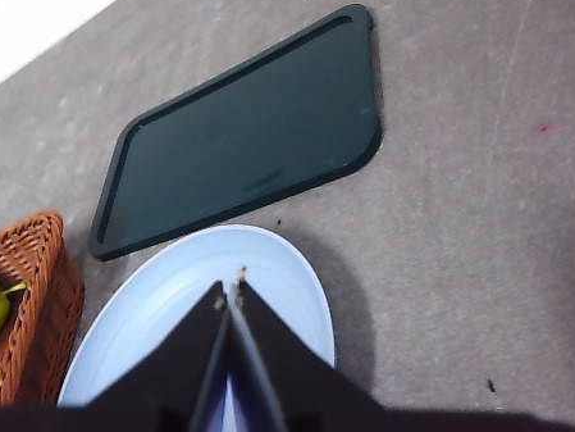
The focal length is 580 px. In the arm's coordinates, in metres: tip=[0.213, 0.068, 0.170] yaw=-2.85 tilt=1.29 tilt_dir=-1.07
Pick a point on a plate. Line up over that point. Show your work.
Plate: at (144, 315)
Spot straight below the gripper: below the image
Offset right in the image: about -0.179 m
Offset up in the image: about 0.163 m
Image right, in the arm's axes = (cos(yaw), sin(yaw)) = (cos(-2.85), sin(-2.85)) = (-0.958, -0.287)
Image up, in the arm's axes = (-sin(yaw), cos(yaw)) = (0.287, -0.958)
Move = offset right * image right + offset up * image up = -0.179 * (-0.958, -0.287) + 0.163 * (0.287, -0.958) = (0.218, -0.105) m
New position = tip + move = (0.213, 0.068) + (0.218, -0.105) = (0.431, -0.037) m
Distance to move = sqrt(0.218^2 + (-0.105)^2) = 0.242 m
Lined up before moving (within 0.02 m)? 0.242 >= 0.02, so no
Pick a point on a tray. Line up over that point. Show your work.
Tray: at (247, 133)
Spot straight below the gripper: below the image
Offset right in the image: about -0.081 m
Offset up in the image: about 0.282 m
Image right, in the arm's axes = (cos(yaw), sin(yaw)) = (cos(-2.85), sin(-2.85)) = (-0.958, -0.287)
Image up, in the arm's axes = (-sin(yaw), cos(yaw)) = (0.287, -0.958)
Move = offset right * image right + offset up * image up = -0.081 * (-0.958, -0.287) + 0.282 * (0.287, -0.958) = (0.159, -0.247) m
New position = tip + move = (0.213, 0.068) + (0.159, -0.247) = (0.372, -0.179) m
Distance to move = sqrt(0.159^2 + (-0.247)^2) = 0.294 m
Lined up before moving (within 0.02 m)? 0.294 >= 0.02, so no
